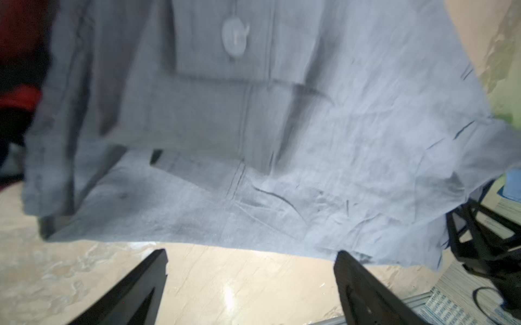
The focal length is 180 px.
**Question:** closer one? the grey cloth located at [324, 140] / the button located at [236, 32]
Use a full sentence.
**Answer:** Between the grey cloth located at [324, 140] and the button located at [236, 32], the one that comes first in depth is the button.

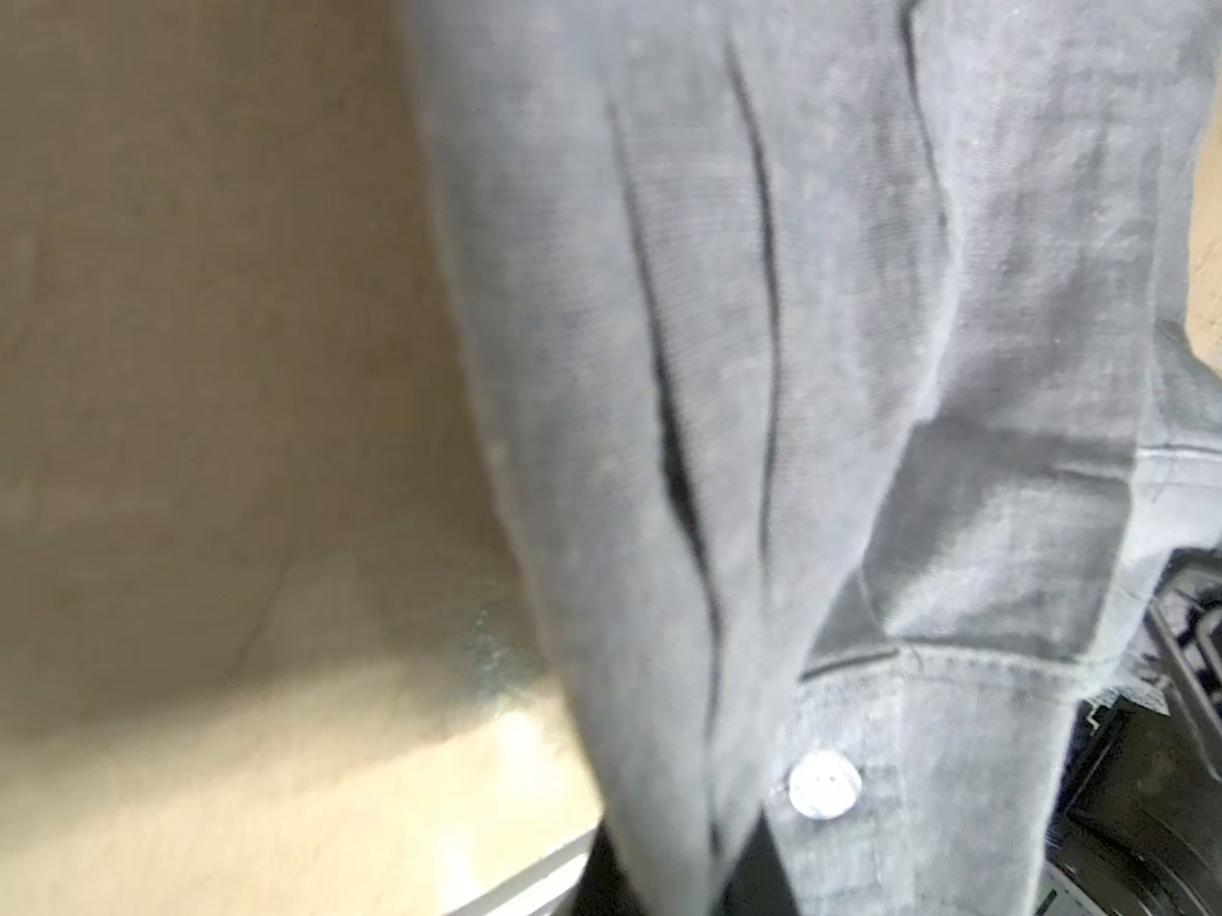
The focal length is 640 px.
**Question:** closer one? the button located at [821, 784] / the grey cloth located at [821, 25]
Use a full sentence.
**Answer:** Between the button located at [821, 784] and the grey cloth located at [821, 25], the one that comes first in depth is the grey cloth.

